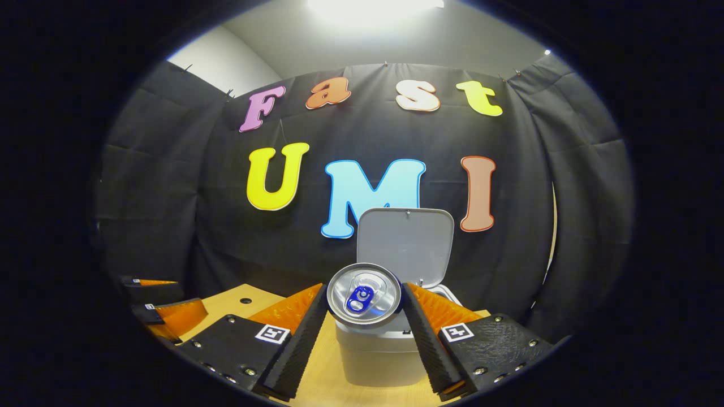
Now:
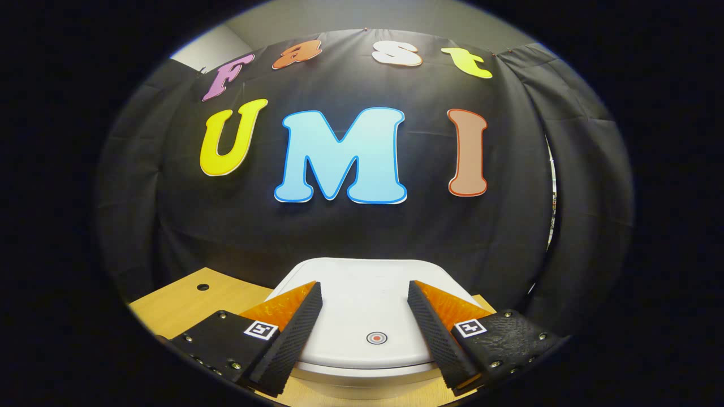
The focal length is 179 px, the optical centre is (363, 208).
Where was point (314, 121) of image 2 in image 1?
[352, 170]
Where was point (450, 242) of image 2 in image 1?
[461, 268]
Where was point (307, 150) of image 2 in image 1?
[348, 196]
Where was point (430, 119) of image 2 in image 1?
[447, 168]
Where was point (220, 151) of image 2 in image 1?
[268, 188]
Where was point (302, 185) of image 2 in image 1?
[344, 225]
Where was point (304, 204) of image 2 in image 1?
[345, 240]
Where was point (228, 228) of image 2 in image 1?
[274, 253]
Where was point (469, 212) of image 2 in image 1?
[478, 243]
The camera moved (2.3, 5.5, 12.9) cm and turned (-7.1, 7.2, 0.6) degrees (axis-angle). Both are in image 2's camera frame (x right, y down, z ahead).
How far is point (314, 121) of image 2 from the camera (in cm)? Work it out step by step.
Match in image 1: (352, 170)
Lens distortion: too large to triangulate
Depth by eye ≈ 41.7 cm
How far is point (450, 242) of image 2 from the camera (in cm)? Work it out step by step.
Match in image 1: (461, 268)
Lens distortion: too large to triangulate
Depth by eye ≈ 48.7 cm
